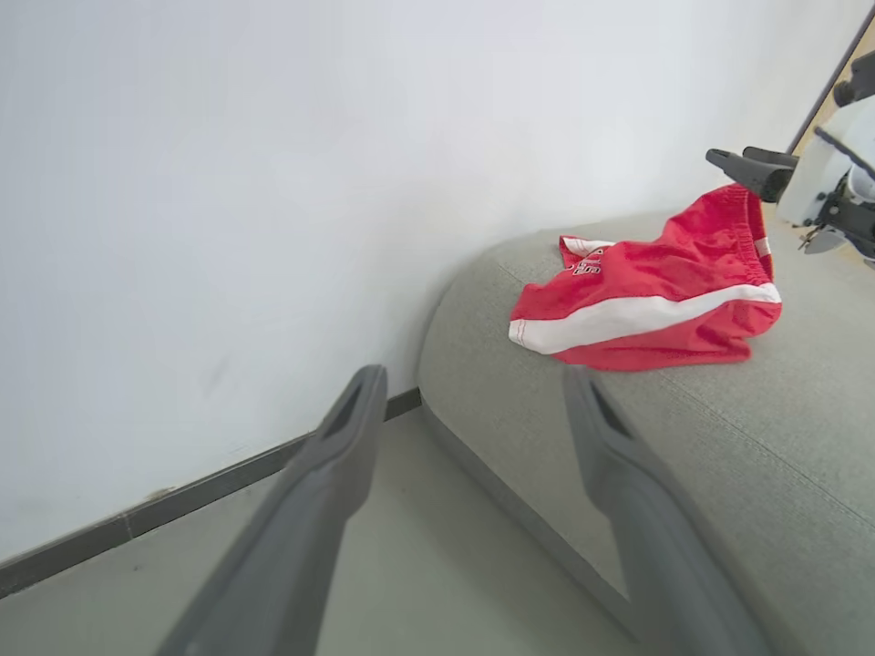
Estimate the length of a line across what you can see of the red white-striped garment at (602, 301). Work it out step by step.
Physical size ≈ 27.0 cm
Edge pixels: (510, 322), (771, 265)
Apparent size = sqrt((771 - 510)^2 + (322 - 265)^2) = 267 px
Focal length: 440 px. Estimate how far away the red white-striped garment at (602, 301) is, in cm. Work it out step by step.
Distance = focal length * physical size / apparent size = 440 * 27.0 / 267 = 44.5 cm
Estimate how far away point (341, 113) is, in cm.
36.8
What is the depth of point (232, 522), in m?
0.526
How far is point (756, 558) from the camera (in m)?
0.374
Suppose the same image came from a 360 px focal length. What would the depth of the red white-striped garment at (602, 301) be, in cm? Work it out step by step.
Distance = focal length * physical size / apparent size = 360 * 27.0 / 267 = 36.4 cm
